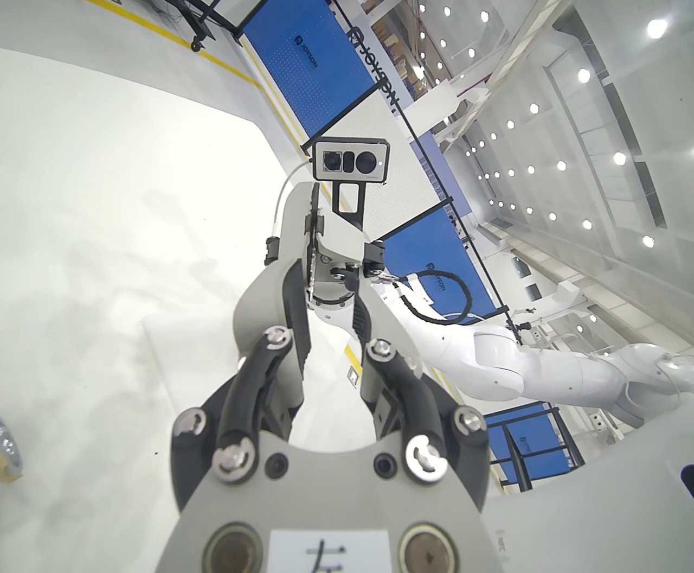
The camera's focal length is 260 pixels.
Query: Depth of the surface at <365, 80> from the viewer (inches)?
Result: The surface at <365, 80> sits about 107.8 inches away.
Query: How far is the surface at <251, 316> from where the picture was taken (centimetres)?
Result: Close to 9.0 centimetres.
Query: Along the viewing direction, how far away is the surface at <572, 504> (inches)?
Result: Depth: 11.6 inches.
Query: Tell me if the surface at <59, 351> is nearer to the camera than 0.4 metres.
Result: Yes.
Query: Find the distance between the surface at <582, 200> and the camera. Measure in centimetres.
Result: The camera is 408.8 centimetres from the surface at <582, 200>.
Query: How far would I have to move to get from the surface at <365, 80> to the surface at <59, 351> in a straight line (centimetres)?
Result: My estimate is 347.0 centimetres.
